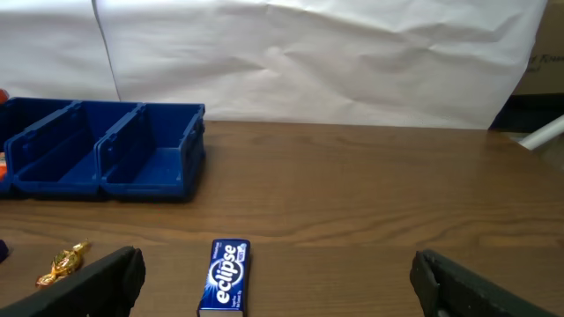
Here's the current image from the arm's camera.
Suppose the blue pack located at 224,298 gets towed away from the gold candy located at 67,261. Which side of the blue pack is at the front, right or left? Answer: right
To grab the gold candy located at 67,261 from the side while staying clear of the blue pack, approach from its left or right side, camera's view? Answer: left
